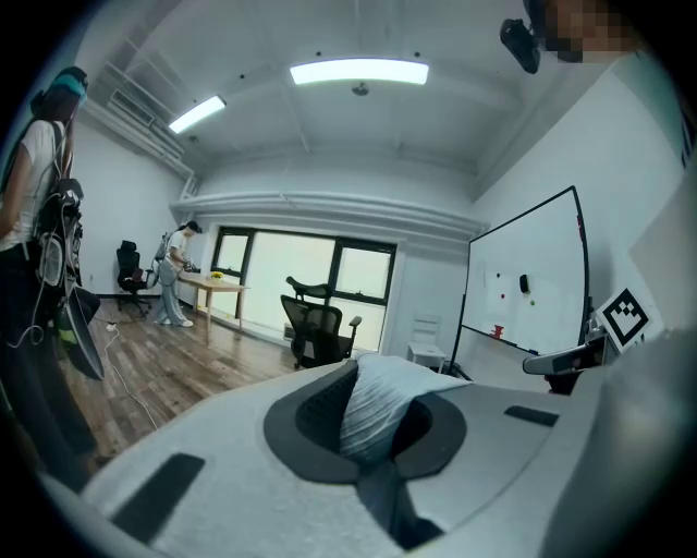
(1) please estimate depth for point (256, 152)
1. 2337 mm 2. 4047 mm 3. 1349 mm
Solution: 1.
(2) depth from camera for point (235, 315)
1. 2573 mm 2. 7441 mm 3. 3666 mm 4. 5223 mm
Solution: 1.
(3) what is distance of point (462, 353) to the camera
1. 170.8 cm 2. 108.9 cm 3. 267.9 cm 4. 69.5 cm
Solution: 1.
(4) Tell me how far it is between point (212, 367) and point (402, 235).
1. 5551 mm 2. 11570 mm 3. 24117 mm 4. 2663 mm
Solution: 4.
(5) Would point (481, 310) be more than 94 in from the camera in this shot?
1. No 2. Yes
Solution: 1.
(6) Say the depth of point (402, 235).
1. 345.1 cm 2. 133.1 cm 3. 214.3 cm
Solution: 3.
